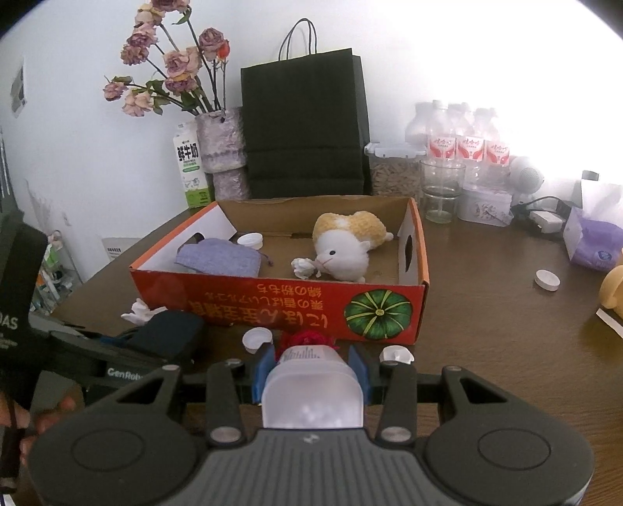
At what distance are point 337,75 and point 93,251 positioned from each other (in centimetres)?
148.0

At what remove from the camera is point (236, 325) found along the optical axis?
0.31 meters

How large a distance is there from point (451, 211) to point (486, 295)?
0.740 feet

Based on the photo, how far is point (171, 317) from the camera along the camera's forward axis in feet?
0.88

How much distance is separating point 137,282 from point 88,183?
113.5cm

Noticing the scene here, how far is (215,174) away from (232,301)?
48.3 cm

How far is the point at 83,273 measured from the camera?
1.41 meters

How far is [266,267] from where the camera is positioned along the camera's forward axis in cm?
41.1

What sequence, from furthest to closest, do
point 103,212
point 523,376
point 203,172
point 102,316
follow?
point 103,212, point 203,172, point 102,316, point 523,376

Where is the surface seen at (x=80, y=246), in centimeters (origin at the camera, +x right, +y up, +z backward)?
(-133.4, 19.8, -126.4)

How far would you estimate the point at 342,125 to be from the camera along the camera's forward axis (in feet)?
1.59

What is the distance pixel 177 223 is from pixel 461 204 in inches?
24.79

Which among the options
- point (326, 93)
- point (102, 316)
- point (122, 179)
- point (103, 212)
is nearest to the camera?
point (102, 316)

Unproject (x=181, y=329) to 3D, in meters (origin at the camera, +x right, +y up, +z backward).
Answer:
(-0.124, -0.046, -0.251)

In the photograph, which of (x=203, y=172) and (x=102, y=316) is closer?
(x=102, y=316)

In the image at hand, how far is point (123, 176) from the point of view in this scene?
34.82 inches

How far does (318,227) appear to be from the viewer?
383mm

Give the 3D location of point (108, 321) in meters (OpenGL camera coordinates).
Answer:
(-0.296, -0.058, -0.340)

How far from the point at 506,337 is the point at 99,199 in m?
1.44

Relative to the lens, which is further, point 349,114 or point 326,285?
point 349,114

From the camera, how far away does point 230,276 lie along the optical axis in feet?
0.85

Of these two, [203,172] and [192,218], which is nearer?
[192,218]

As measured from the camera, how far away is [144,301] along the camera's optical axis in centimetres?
32.8
